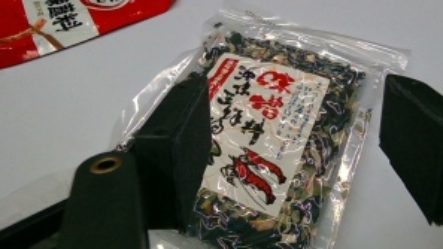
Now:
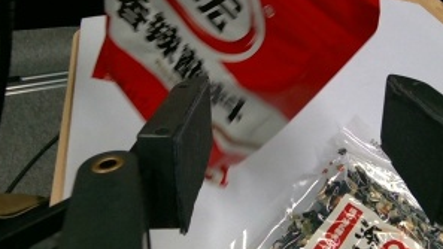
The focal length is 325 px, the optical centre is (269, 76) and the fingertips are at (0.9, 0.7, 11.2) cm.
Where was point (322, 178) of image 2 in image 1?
[201, 48]
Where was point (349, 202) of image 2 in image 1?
[226, 56]
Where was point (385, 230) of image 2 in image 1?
[260, 66]
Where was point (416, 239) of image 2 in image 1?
[287, 64]
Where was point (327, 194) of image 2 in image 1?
[207, 58]
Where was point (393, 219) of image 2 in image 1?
[267, 59]
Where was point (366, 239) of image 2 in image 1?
[244, 78]
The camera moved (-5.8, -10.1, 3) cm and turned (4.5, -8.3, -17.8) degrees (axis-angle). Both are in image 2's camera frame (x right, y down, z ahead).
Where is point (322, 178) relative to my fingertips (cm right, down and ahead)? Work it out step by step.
Same point in image 1: (201, 48)
Lens distortion: small
With the camera's turn undone = (201, 48) rotated by (-4.5, 8.3, 17.8) degrees = (256, 62)
Disparity in y = 62 - 178 = -116 px
Pixels from centre = 62 - 76 = -14 px
Depth = (focal length * move down - pixels from centre * move ahead) / disparity = (325 * (-10.1) - (-14) * 3) / (-116) = (-3282.5 - (-42)) / (-116) = -3240.5 / (-116) = 27.9 cm
Right of the camera = (x - centre x) * depth / focal length = (322 - 269) * 27.9 / 325 = 4.5 cm
Down from the camera = (y - centre y) * depth / focal length = (178 - 76) * 27.9 / 325 = 8.8 cm
Offset = (right, down, depth) - fingertips = (4.5, 8.8, 27.9) - (0.9, 0.7, 11.2) = (3.6, 8.1, 16.7) cm
If I closed now, would that point be between the fingertips? no
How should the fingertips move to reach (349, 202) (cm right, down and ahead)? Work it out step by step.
Same point in image 1: (226, 56)
Lens distortion: small
With the camera's turn undone = (226, 56) rotated by (-4.5, 8.3, 17.8) degrees = (277, 76)
Disparity in y = 76 - 202 = -126 px
Pixels from centre = 76 - 76 = 0 px
Depth = (focal length * move down - pixels from centre * move ahead) / disparity = (325 * (-10.1) - 0 * 3) / (-126) = (-3282.5 - 0) / (-126) = -3282.5 / (-126) = 26.1 cm
Right of the camera = (x - centre x) * depth / focal length = (349 - 269) * 26.1 / 325 = 6.4 cm
Down from the camera = (y - centre y) * depth / focal length = (202 - 76) * 26.1 / 325 = 10.1 cm
Offset = (right, down, depth) - fingertips = (6.4, 10.1, 26.1) - (0.9, 0.7, 11.2) = (5.5, 9.4, 14.9) cm
If I closed now, would that point be between the fingertips? no
